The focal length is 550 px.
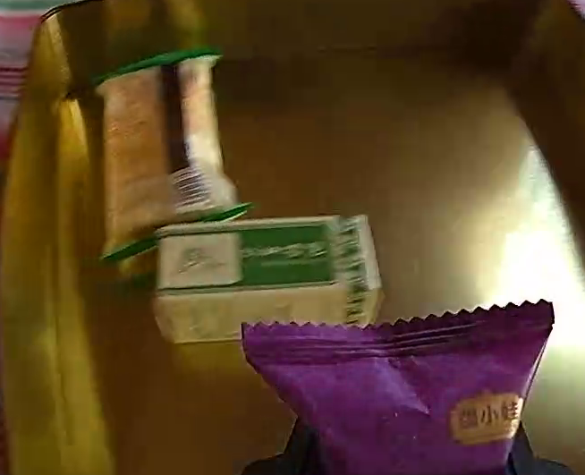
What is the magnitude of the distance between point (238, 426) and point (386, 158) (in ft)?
0.447

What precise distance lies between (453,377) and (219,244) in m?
0.103

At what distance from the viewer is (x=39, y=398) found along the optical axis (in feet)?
0.513

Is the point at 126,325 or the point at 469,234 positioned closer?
the point at 126,325

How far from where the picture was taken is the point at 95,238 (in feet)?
0.707

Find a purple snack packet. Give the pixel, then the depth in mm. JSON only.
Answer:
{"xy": [411, 396], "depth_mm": 92}

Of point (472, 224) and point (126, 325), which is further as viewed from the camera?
point (472, 224)

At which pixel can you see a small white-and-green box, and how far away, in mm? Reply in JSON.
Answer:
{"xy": [263, 275], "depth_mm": 173}

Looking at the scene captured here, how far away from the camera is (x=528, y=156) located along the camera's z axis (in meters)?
0.258

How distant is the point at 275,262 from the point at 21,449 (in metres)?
0.097

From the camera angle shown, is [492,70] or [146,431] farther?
[492,70]

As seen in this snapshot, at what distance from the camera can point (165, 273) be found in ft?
0.566

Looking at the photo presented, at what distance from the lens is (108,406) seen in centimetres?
18.0

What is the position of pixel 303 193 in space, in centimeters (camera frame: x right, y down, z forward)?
(0.5, -1.9, 23.4)

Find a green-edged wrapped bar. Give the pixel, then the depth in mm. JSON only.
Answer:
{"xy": [165, 155], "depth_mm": 208}

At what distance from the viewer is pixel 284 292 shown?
0.561 feet

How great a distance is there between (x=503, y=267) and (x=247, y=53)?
0.542 ft

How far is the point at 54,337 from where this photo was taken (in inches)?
7.39

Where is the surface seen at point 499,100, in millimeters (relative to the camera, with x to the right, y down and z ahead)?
(111, -77, 279)

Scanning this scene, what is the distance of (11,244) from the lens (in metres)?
0.161
